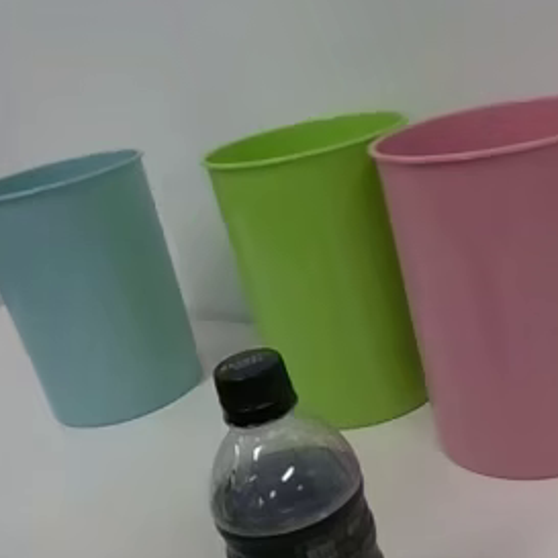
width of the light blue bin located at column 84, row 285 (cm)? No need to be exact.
about 15 centimetres
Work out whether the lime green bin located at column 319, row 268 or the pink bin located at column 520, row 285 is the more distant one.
the lime green bin
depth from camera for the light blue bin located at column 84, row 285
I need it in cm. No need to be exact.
about 69 centimetres
